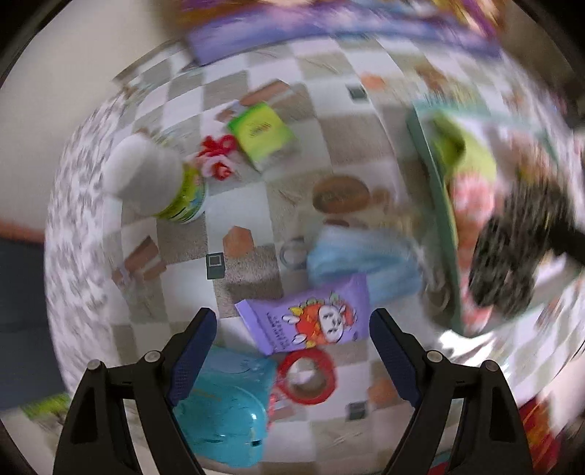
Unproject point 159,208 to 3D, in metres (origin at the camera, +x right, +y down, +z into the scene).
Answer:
(-0.107, -0.034, 0.158)

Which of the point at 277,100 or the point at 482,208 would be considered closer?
the point at 482,208

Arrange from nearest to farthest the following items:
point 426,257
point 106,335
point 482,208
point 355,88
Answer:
1. point 482,208
2. point 426,257
3. point 355,88
4. point 106,335

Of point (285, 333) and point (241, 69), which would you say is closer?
point (285, 333)

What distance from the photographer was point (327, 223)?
0.198 meters

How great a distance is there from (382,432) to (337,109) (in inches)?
13.99

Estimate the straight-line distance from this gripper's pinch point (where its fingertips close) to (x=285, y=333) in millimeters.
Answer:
52

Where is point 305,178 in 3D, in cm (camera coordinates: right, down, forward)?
(1.3, -6.8, 20.4)

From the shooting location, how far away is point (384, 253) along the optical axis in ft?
0.563

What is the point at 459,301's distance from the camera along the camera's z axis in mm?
153

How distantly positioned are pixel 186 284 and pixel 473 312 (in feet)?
0.914

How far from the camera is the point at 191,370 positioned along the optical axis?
77 millimetres

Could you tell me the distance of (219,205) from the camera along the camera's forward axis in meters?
0.214

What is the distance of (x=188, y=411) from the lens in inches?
4.30

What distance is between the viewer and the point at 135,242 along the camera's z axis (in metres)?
0.227

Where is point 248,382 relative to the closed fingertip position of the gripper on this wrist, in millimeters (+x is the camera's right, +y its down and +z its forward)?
(-29, 55, 2)

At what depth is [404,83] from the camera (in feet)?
0.646

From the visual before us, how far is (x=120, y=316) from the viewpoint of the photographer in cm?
22.3

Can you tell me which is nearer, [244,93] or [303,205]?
[303,205]

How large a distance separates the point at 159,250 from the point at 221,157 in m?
0.122

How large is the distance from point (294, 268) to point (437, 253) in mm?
137

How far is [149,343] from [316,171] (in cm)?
27.0

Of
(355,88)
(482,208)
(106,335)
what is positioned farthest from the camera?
(106,335)

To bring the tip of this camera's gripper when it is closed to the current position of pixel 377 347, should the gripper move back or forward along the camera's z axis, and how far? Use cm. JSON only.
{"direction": "back", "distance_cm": 3.0}

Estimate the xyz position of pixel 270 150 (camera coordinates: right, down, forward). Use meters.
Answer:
(-0.019, -0.091, 0.188)

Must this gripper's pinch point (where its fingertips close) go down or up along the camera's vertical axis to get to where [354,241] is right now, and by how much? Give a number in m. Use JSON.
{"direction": "up", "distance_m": 0.042}

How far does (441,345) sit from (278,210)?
209 mm
